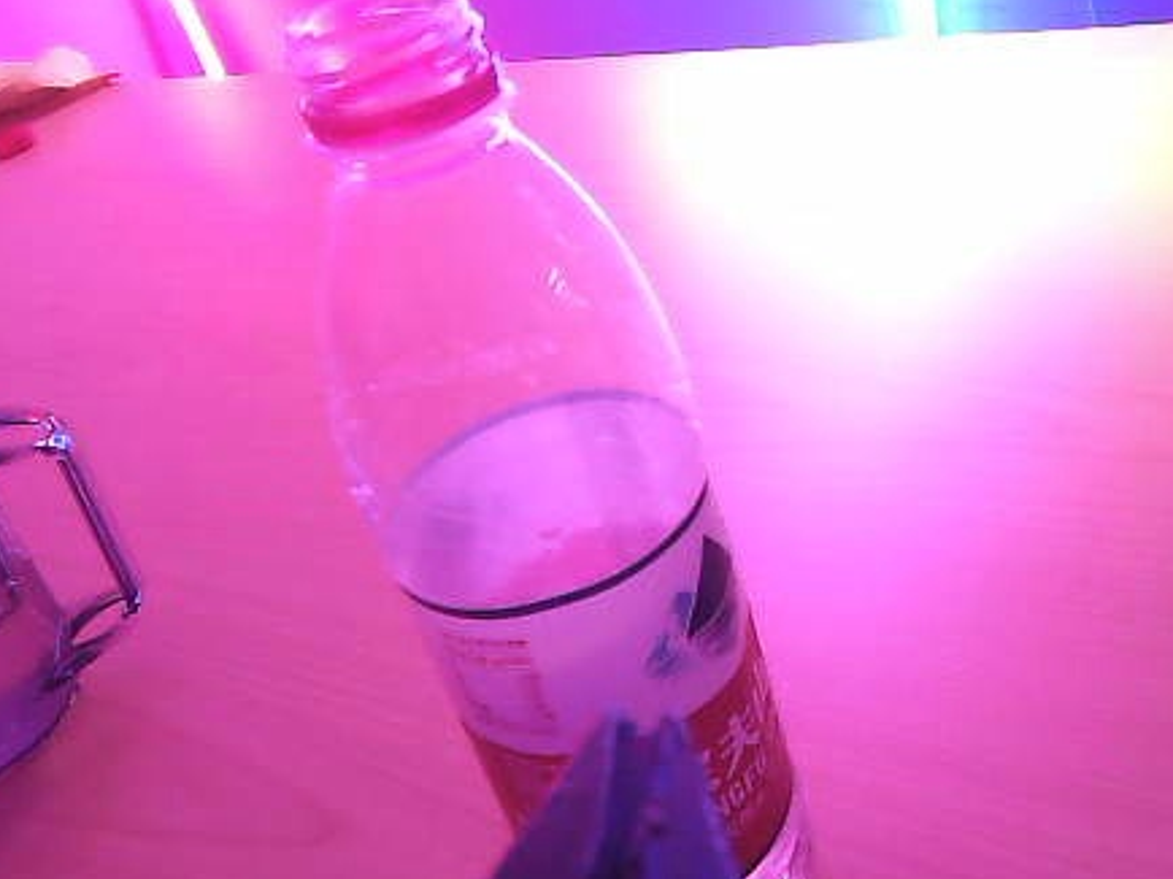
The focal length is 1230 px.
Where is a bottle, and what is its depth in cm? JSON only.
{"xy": [514, 431], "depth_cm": 20.5}
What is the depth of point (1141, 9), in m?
2.00
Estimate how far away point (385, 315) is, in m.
0.20
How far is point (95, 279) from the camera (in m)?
0.73
